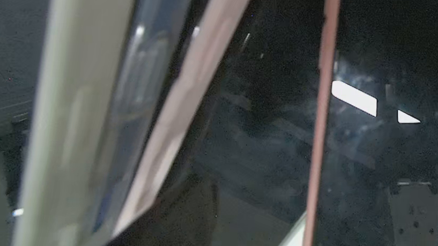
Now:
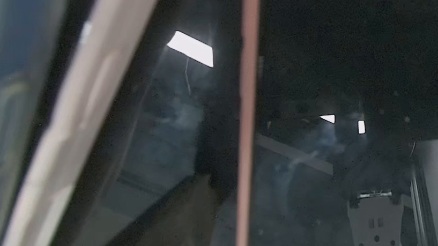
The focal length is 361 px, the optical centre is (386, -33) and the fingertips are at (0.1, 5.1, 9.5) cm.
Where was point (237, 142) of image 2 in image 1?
[313, 104]
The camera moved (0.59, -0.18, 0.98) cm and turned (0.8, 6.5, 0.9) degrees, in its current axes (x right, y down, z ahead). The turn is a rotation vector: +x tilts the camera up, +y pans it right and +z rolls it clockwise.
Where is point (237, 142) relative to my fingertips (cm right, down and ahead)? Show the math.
Same point in image 1: (313, 104)
Lens distortion: small
Without the rotation = (313, 104) rotated by (-0.8, -6.5, -0.9) degrees = (271, 116)
Parallax in x = 271 − 237 = 34 px
Pixels from centre = 271 − 386 = -115 px
Depth = (focal length × move right − pixels from centre × move ahead) / parallax = (361 × 0.59 − (-115) × 0.98) / 34 = (212.99 − (-112.7)) / 34 = 325.69 / 34 = 9.6 cm
Right of the camera ≈ -4.0 cm
Down from the camera ≈ 4.3 cm
From the fingertips = (right, down, depth) − fingertips = (-4.0, 4.3, 9.6) − (0.1, 5.1, 9.5) = (-4.1, -0.8, 0.1) cm
If I closed now, would that point be between the fingertips? maybe
